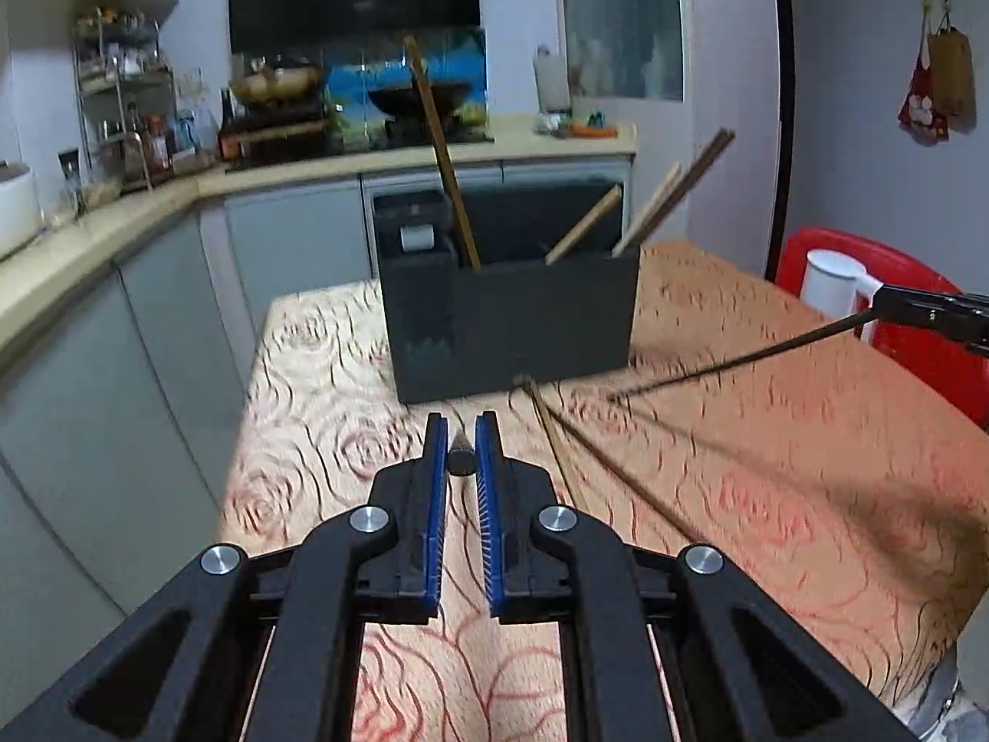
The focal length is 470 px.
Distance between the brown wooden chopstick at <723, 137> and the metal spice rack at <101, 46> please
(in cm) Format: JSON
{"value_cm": 146.8}
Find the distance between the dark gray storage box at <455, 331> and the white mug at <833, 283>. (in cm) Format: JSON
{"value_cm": 76.1}
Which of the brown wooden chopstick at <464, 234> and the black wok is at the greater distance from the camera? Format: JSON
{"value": "black wok"}
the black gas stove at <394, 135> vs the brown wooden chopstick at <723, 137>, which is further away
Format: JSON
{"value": "black gas stove"}
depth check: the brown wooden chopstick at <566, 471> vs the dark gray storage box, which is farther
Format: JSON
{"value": "dark gray storage box"}
